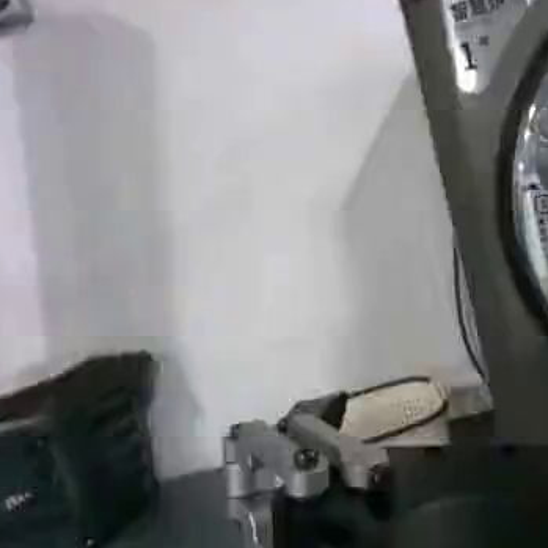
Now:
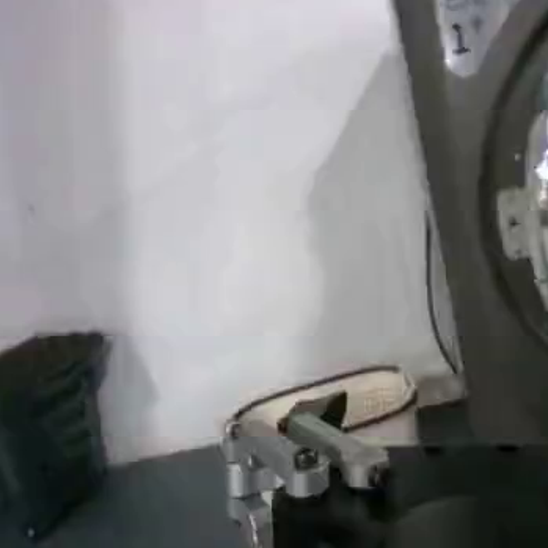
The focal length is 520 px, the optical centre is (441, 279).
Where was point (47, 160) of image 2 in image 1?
[98, 192]
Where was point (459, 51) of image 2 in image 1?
[468, 67]
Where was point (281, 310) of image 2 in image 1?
[316, 324]
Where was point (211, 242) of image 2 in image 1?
[248, 262]
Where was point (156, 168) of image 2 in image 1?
[195, 194]
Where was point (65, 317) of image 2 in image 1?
[116, 338]
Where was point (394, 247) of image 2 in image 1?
[423, 259]
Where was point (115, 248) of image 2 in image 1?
[160, 271]
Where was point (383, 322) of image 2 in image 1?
[415, 333]
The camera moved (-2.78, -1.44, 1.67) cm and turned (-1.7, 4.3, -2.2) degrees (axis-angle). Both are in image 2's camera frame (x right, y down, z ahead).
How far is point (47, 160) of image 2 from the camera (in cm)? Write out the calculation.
Same point in image 1: (98, 192)
Lens distortion: small
Corrected for the turn = (98, 192) rotated by (1.7, -4.3, 2.2) degrees = (41, 156)
Parallax in x = 41 − 47 = -6 px, too small to triangulate
Estimated depth ≈ 128.5 cm
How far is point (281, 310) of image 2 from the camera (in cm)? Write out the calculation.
Same point in image 1: (316, 324)
Lens distortion: small
Corrected for the turn = (316, 324) rotated by (1.7, -4.3, 2.2) degrees = (273, 304)
Parallax in x = 273 − 281 = -8 px, too small to triangulate
Estimated depth ≈ 139.0 cm
